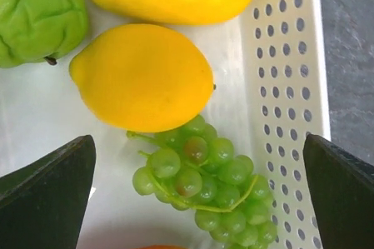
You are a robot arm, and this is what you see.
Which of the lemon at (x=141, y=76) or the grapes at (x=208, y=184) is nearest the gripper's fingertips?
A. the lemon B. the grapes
A.
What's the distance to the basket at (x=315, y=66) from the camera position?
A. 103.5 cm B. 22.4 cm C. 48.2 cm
B.
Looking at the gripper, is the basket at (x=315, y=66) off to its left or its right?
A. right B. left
A.
